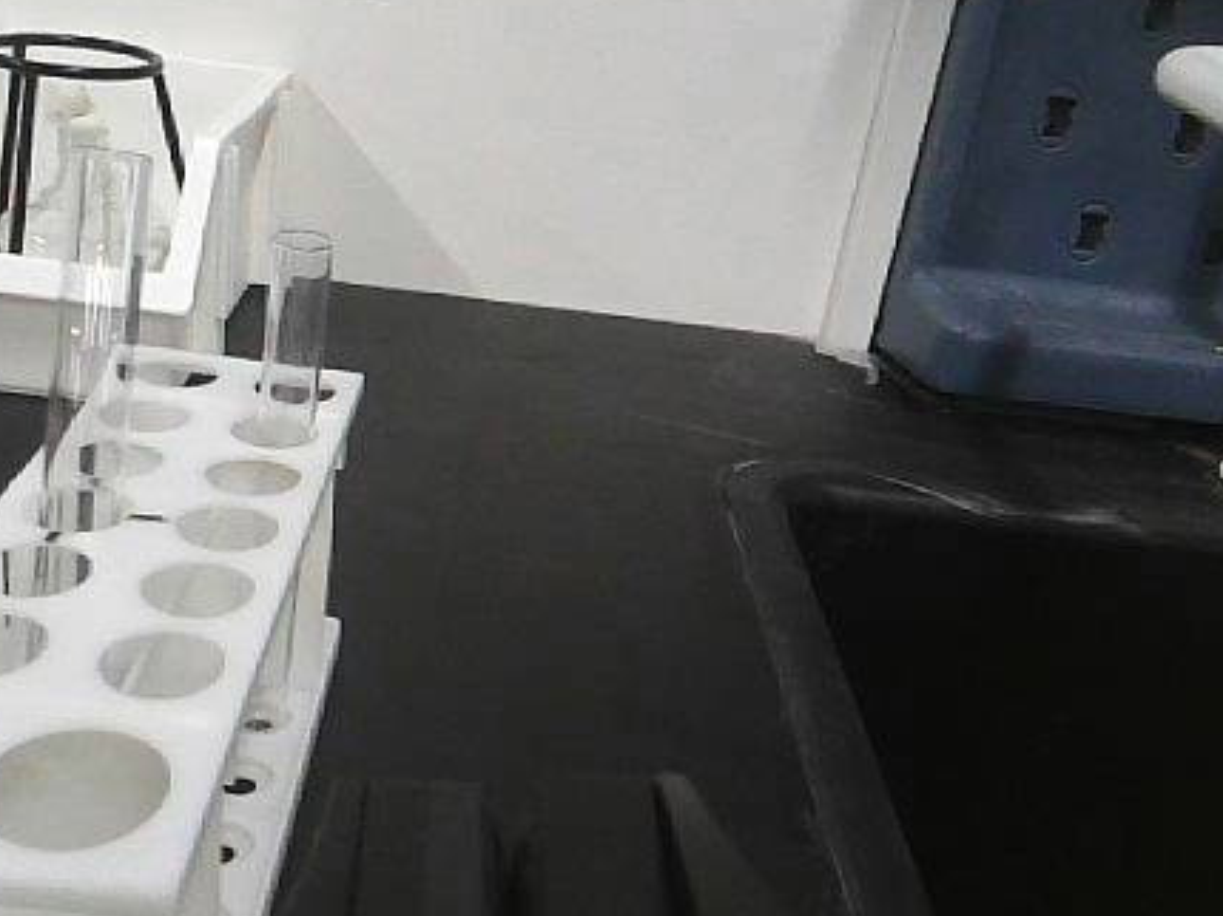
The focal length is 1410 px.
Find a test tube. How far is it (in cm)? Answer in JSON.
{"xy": [100, 268], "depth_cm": 30.0}
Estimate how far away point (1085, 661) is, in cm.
64.3
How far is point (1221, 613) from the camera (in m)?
0.631
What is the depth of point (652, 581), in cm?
52.8
